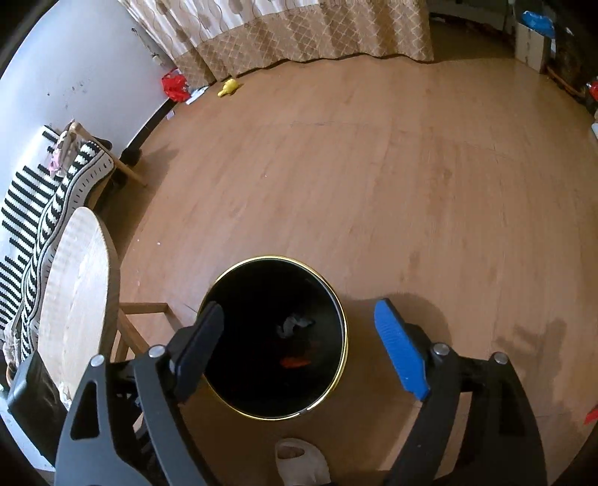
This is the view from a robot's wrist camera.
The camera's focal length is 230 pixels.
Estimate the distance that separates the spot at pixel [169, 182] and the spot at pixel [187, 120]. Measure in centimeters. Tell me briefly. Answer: Around 65 cm.
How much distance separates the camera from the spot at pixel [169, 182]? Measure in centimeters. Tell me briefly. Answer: About 102 cm.
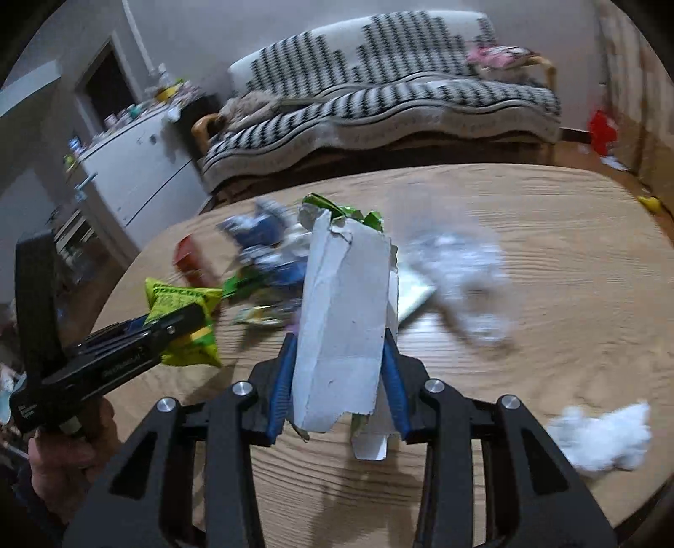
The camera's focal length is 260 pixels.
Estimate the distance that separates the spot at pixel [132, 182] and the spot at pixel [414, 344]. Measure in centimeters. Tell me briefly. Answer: Around 154 cm.
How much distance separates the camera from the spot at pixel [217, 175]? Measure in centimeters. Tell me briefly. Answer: About 105 cm.
